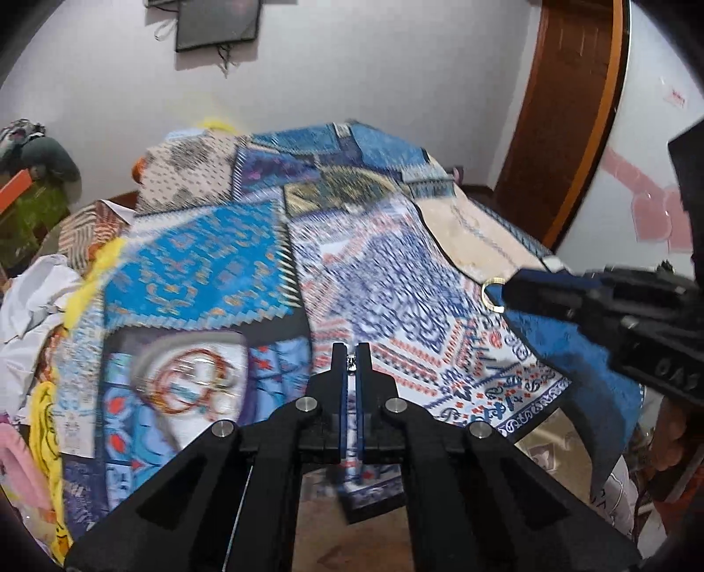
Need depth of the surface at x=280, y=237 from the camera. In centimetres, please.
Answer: Approximately 30.0 centimetres
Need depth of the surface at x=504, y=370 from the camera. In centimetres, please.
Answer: Approximately 16.7 centimetres
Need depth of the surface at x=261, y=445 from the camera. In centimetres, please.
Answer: Approximately 6.0 centimetres
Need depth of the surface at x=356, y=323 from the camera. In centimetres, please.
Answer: Approximately 19.0 centimetres
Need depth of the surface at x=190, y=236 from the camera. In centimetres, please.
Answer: Approximately 28.7 centimetres
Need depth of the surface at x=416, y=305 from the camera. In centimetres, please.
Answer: Approximately 20.2 centimetres
